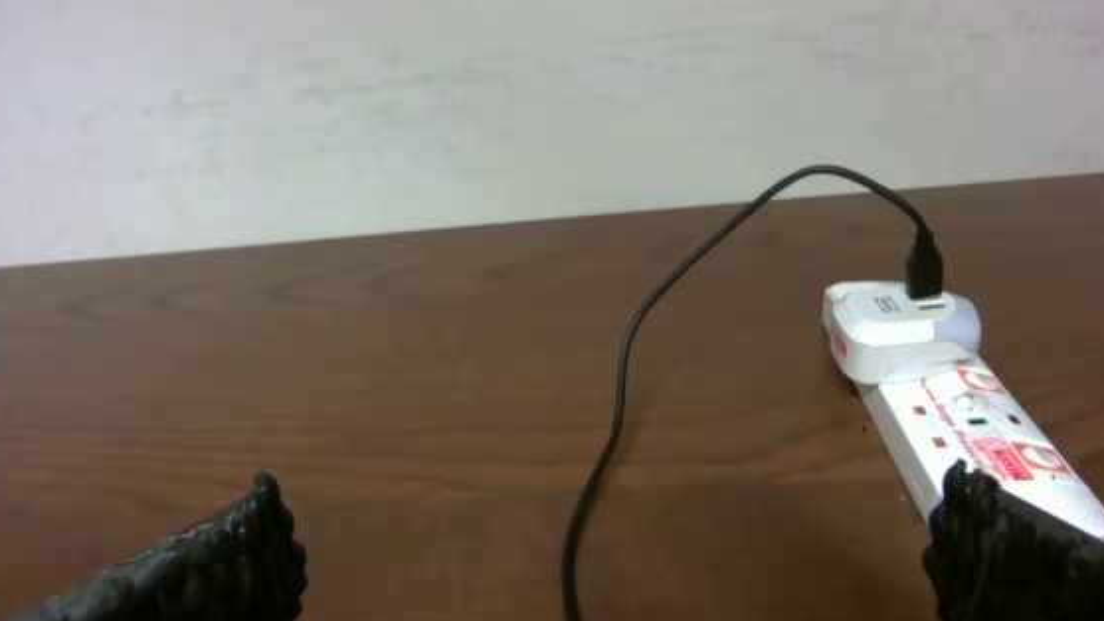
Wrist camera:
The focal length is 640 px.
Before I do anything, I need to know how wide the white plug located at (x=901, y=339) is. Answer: Probably around 4.9 cm.
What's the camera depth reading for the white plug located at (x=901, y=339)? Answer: The camera is 31.7 cm from the white plug located at (x=901, y=339).
